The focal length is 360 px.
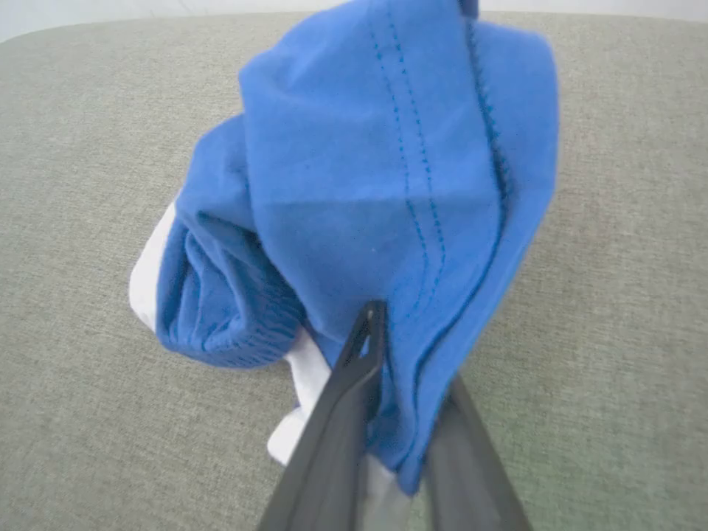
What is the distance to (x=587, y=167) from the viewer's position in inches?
6.40

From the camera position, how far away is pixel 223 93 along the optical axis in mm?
250

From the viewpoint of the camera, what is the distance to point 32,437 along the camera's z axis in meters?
0.159

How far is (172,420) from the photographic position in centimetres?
14.5

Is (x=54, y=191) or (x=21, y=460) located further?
(x=54, y=191)

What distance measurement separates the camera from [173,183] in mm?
207

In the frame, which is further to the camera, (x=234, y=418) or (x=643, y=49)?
(x=643, y=49)

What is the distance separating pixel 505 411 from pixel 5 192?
30.7 centimetres

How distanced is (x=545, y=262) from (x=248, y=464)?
135 millimetres

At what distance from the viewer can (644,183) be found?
15.2 centimetres

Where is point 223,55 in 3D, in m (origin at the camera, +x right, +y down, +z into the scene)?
(-0.099, -0.160, 0.286)

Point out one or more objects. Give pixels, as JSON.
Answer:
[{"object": "garment", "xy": [383, 169]}]

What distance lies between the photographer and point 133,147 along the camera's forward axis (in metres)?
0.233

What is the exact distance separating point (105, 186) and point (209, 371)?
0.138 metres

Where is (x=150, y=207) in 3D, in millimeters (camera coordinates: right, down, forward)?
(-105, -30, 200)

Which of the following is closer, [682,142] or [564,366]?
[564,366]

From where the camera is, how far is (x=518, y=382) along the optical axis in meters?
0.124

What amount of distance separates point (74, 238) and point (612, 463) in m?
0.259
